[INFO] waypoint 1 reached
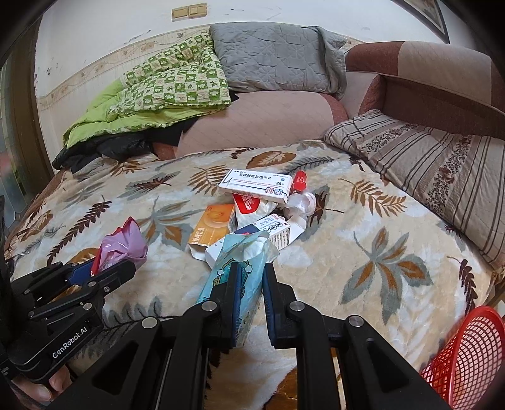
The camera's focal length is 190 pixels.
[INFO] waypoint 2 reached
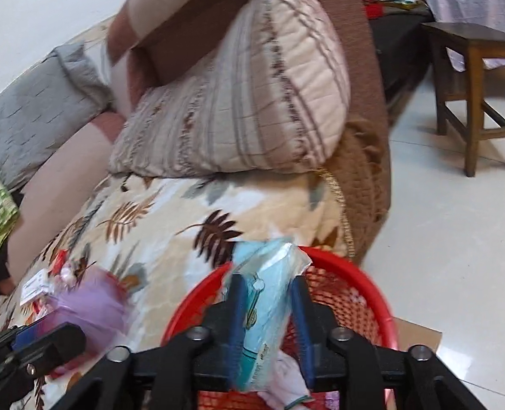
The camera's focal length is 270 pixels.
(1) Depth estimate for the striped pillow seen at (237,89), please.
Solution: 13.4 inches
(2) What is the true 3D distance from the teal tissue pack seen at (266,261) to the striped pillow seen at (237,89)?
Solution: 11.5 inches
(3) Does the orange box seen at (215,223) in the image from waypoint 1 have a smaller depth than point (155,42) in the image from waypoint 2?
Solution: yes
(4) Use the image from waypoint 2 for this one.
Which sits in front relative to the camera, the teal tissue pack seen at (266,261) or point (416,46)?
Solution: the teal tissue pack seen at (266,261)
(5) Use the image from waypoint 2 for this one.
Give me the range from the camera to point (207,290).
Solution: 10.1 inches
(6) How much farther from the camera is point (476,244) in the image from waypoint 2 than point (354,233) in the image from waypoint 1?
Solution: 10.0 inches
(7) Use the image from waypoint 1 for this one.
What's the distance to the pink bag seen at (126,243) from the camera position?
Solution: 6.0 inches
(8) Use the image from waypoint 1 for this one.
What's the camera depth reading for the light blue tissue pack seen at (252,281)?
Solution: 4.3 inches
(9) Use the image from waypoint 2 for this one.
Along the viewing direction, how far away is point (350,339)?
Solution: 2.9 inches
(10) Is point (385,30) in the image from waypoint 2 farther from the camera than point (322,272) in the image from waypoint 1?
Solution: yes
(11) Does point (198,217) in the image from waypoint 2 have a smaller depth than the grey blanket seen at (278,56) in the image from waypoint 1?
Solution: yes
